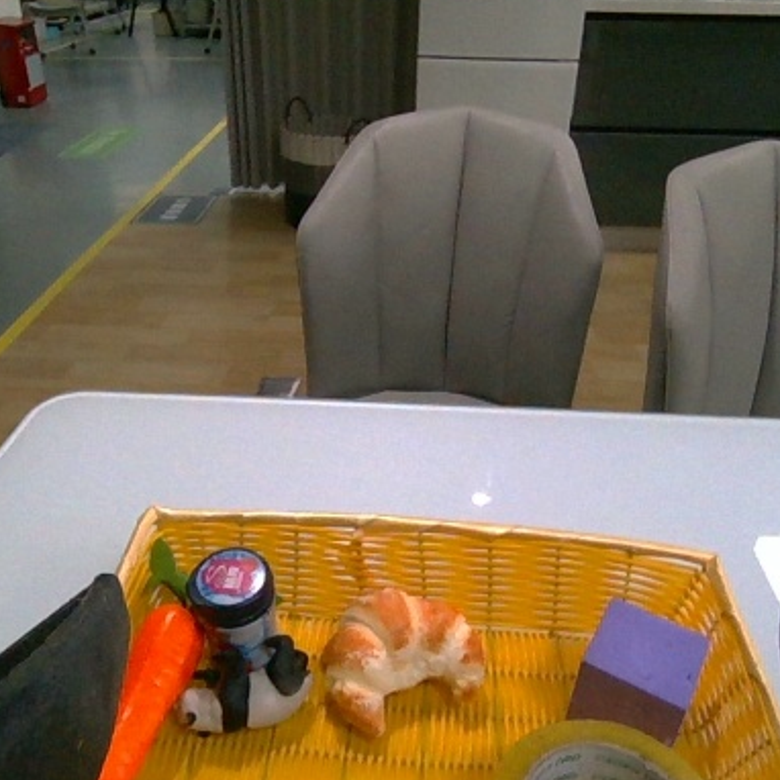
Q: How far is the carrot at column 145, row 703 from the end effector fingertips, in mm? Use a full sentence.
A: From the fingertips, the distance to the carrot at column 145, row 703 comes to 374 millimeters.
